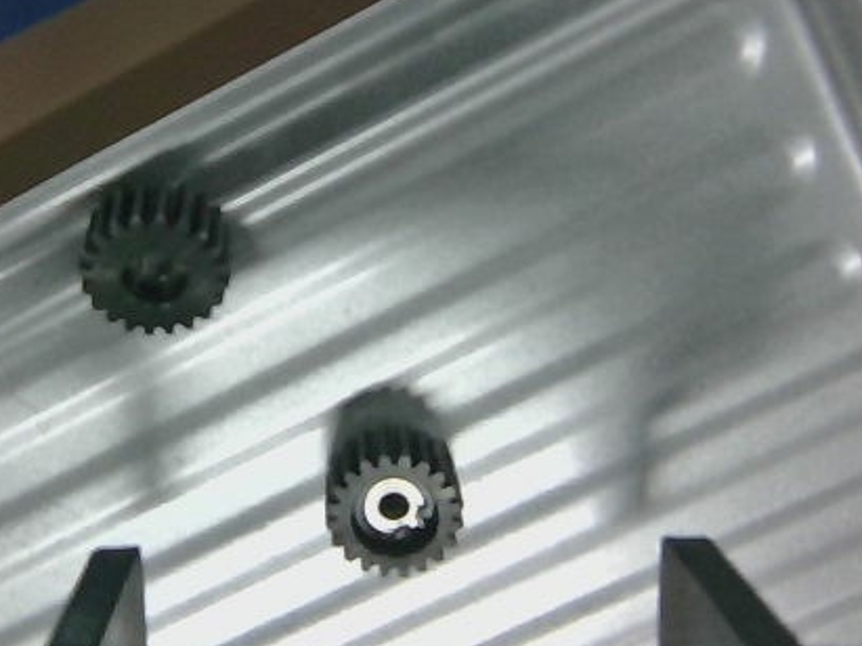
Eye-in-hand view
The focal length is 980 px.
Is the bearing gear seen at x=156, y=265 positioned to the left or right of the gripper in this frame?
left
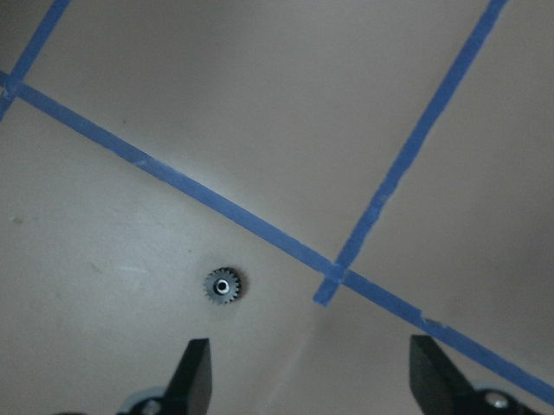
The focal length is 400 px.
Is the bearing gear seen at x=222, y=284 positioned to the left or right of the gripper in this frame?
left
